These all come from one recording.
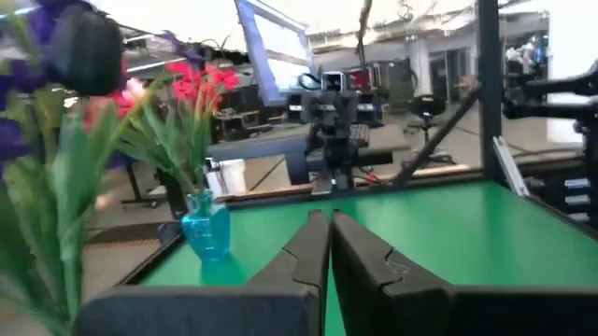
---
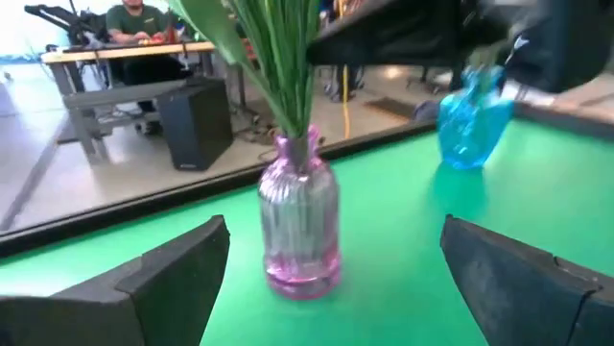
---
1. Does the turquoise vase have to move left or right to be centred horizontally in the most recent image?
Left
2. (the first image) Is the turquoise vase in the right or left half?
Left
